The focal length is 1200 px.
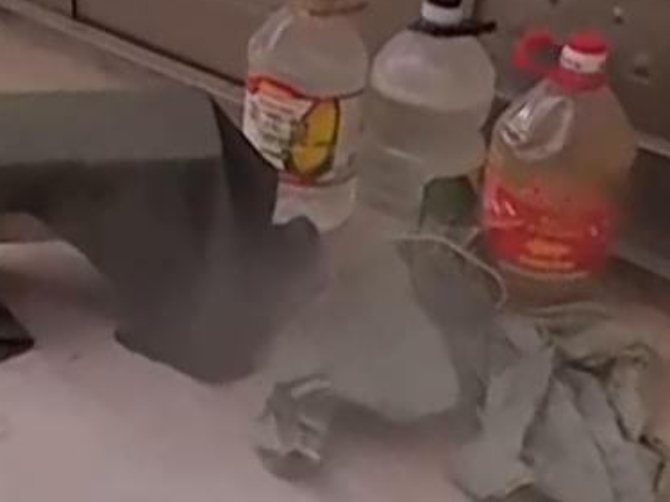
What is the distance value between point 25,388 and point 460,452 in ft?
1.537

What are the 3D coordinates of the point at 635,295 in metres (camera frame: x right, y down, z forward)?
(0.351, 0.053, 1.432)

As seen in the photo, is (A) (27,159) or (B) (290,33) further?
(B) (290,33)

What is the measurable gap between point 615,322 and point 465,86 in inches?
13.36

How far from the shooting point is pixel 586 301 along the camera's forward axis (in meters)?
1.397

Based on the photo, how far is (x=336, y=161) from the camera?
154.0 cm

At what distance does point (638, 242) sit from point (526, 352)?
1.033 feet

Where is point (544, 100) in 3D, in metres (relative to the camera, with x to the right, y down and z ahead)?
(0.228, -0.164, 1.334)

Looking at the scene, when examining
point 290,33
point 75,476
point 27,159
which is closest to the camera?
point 75,476

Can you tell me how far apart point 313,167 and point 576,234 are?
0.351 metres

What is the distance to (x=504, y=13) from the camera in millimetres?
1622

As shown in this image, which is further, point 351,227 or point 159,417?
point 351,227

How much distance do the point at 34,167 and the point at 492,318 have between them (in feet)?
1.732

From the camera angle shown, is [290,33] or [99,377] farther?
[290,33]

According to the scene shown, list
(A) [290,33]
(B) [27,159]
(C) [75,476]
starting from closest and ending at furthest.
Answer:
(C) [75,476] → (B) [27,159] → (A) [290,33]

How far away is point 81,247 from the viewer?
1.310 meters

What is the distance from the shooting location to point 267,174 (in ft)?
5.102

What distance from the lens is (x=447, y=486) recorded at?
114.0 centimetres

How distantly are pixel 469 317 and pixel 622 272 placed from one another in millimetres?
231

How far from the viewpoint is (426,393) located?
1.215 meters

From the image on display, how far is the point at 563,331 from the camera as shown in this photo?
1357 mm

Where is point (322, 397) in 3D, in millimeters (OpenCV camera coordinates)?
(-13, 147, 1197)

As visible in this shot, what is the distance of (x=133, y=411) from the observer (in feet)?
4.009
